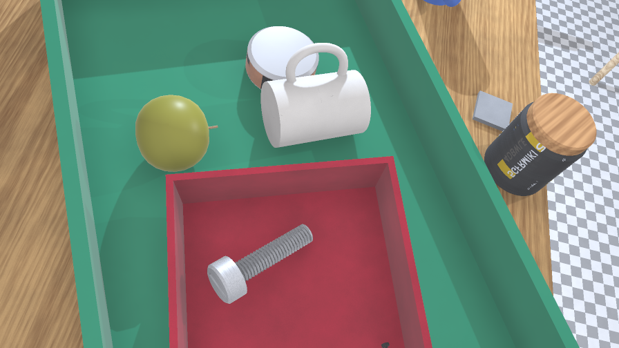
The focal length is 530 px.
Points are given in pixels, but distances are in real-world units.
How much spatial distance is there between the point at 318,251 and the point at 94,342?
0.210m

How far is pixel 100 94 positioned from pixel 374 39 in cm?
35.0

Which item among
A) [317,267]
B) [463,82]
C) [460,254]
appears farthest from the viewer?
[463,82]

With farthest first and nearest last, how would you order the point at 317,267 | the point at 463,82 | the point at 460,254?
1. the point at 463,82
2. the point at 460,254
3. the point at 317,267

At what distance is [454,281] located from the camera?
55.4cm

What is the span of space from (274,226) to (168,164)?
0.118 meters

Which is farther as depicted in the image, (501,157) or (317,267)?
(501,157)

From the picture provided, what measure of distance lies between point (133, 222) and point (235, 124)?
0.516 ft

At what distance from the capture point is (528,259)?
500mm

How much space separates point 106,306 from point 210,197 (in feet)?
0.441

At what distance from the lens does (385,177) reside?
1.623ft

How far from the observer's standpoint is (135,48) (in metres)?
0.619

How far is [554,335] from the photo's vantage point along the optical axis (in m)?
0.475

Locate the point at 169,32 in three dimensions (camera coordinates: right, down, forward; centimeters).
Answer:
(-17.1, -17.3, 64.1)

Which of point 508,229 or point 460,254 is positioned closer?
point 508,229

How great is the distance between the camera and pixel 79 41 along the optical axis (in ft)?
1.997

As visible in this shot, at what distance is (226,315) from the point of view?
1.558 ft

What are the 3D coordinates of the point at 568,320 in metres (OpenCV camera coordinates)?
(0.747, 0.423, 1.513)

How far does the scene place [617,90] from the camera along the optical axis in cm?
202.1

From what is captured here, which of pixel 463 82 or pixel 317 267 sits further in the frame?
pixel 463 82

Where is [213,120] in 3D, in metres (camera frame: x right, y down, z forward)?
(-0.108, -0.060, 0.592)

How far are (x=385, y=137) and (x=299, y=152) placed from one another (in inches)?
4.31

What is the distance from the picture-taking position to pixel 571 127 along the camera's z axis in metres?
0.547
